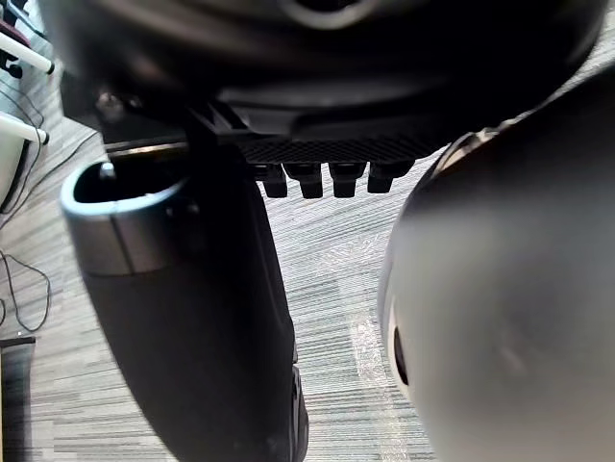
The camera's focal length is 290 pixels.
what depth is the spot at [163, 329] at 47 mm
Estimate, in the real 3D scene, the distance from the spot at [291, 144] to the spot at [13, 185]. 1786 mm
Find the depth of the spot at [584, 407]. 51 mm
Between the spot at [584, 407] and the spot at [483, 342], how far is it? 19 mm
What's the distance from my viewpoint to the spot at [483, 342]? 64 mm
